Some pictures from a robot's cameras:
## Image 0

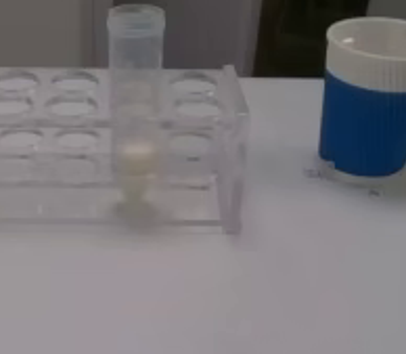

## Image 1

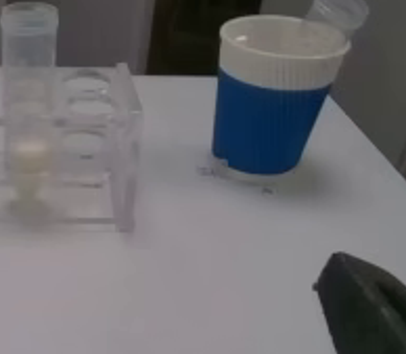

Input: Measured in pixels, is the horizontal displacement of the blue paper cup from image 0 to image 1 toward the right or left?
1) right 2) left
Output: 2) left
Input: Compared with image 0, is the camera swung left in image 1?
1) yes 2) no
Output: 2) no
